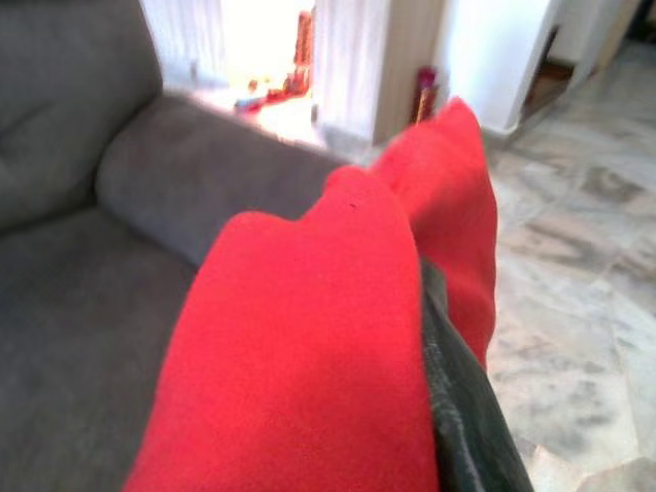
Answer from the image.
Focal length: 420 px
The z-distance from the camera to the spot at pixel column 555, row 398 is 99.2 centimetres.
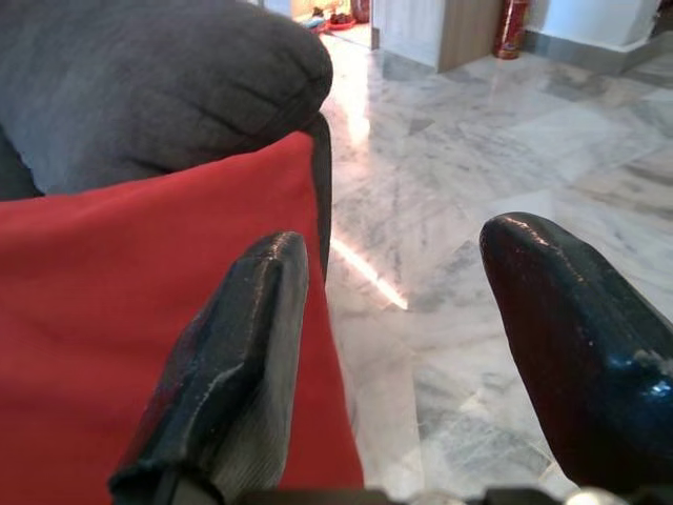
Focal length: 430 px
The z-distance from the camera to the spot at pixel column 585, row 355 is 6.2 centimetres.
